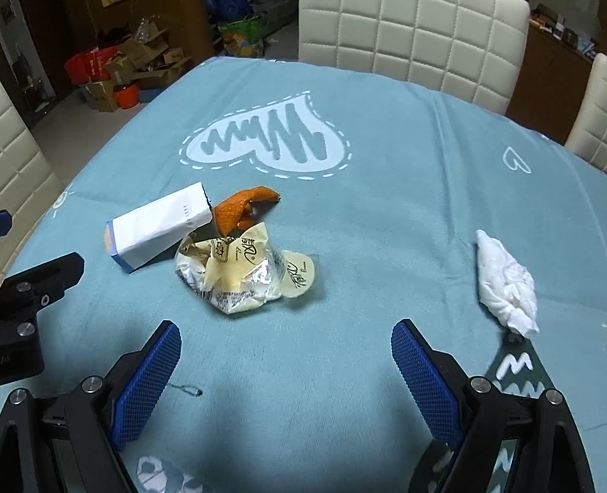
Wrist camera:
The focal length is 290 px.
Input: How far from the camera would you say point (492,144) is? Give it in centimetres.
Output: I'd say 28.8 cm.
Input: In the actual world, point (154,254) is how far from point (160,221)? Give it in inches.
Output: Roughly 1.0 in in a straight line.
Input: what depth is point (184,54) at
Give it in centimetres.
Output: Depth: 167.4 cm.
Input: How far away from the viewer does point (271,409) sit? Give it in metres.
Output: Around 0.148 m.
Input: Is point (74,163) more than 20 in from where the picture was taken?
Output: yes
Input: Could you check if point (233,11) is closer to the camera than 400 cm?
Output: yes
